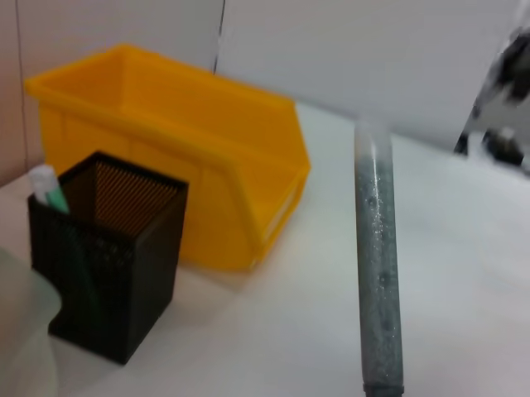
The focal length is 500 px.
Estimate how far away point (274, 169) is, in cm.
49.5
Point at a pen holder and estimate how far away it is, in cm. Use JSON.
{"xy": [108, 254], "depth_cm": 29.9}
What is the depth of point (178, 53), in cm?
71.6
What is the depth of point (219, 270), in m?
0.44
